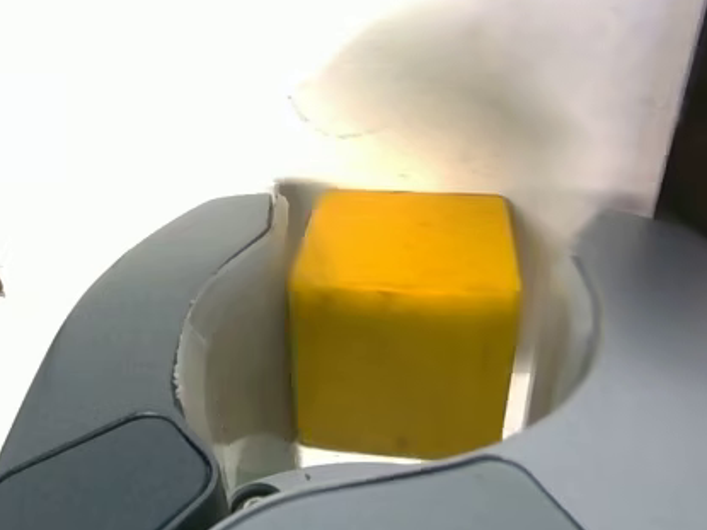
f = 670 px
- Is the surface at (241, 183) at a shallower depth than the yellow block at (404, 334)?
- No.
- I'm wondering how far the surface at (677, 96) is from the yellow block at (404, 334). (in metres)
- Estimated: 0.070 m.
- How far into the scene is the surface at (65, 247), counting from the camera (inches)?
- Looks like 6.5 in.
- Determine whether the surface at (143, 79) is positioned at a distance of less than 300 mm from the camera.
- Yes.
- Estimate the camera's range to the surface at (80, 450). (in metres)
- 0.069 m.
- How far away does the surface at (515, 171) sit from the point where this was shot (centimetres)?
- 14.3 cm or so.
